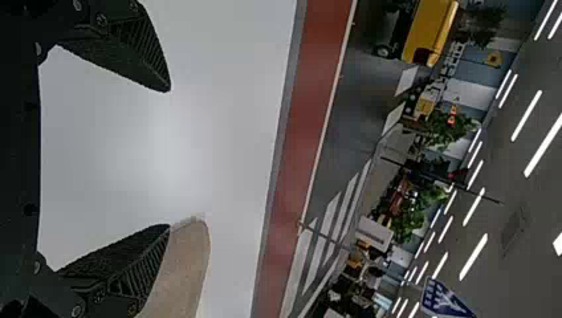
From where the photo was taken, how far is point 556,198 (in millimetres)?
3852

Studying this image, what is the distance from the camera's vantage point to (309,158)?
3.205 m

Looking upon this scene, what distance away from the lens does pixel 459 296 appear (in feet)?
19.503

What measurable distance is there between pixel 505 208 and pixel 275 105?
22.337ft

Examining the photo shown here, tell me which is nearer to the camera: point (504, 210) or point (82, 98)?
point (82, 98)

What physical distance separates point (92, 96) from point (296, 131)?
2.388 meters

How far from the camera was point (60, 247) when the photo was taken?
11.38 inches

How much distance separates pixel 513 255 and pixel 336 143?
10.893 ft

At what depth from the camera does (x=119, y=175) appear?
31.6 cm

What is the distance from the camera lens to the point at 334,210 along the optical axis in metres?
5.249

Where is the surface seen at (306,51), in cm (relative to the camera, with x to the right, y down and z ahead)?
(20.2, -83.7, 224.4)

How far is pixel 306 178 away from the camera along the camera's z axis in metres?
3.373

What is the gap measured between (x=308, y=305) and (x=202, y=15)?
23.514 ft

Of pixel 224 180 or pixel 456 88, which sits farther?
pixel 456 88

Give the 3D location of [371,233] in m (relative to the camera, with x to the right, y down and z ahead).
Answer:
(2.390, 2.007, 7.551)

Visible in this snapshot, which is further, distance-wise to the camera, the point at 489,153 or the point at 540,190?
the point at 489,153

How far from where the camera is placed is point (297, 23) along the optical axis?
1.985 meters
